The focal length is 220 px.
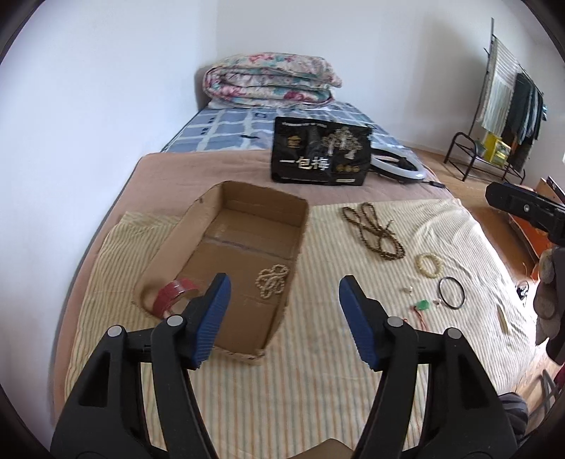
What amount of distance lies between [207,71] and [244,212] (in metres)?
0.907

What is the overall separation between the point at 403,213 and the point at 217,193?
0.398 m

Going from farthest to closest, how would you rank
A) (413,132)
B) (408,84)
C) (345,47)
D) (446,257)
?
1. (413,132)
2. (408,84)
3. (345,47)
4. (446,257)

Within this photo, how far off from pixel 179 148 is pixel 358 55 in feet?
4.885

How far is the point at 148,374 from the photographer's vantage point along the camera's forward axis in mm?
183

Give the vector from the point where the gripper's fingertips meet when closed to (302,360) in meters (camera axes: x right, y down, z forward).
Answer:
(0.023, 0.132, 0.096)

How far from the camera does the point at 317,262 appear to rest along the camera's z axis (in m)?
0.337

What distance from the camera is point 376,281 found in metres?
0.315

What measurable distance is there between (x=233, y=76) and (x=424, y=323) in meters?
1.210

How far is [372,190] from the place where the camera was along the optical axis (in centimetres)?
51.0

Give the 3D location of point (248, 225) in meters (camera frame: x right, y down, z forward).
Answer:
(-0.060, 0.005, 0.377)

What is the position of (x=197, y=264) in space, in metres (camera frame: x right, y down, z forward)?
(-0.130, 0.063, 0.310)

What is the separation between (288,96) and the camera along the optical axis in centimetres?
103.2

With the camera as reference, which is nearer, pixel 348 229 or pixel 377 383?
pixel 377 383

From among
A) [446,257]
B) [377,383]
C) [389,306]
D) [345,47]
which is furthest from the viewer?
[345,47]

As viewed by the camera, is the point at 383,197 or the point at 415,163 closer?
the point at 383,197

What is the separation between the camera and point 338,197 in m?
0.473

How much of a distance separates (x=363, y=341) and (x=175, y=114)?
0.952 metres

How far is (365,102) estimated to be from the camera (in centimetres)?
149.8

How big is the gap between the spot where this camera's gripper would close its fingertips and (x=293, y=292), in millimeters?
178

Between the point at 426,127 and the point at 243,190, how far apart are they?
2107 mm

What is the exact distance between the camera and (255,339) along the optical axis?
238mm

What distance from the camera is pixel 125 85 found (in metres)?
0.366

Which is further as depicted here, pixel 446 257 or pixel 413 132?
pixel 413 132

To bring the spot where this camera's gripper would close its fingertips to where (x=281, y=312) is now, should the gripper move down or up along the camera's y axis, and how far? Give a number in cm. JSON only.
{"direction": "down", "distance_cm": 6.3}

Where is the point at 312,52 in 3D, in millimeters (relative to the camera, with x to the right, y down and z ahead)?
(209, -1223, 1210)

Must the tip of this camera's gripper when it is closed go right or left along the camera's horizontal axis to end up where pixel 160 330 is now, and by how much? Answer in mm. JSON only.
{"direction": "left", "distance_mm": 44}
